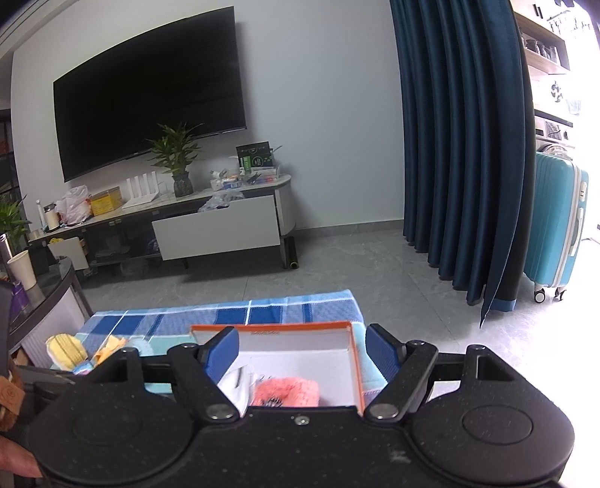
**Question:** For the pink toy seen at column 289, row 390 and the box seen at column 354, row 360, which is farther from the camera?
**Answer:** the box

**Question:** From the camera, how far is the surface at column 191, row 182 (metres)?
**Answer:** around 1.435m

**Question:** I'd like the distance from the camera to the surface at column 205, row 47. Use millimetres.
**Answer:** around 1080mm

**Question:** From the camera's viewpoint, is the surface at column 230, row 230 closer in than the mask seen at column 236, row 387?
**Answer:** no

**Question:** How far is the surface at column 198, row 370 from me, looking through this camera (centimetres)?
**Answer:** around 7.4cm

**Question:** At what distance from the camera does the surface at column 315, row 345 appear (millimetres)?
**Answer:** around 350mm

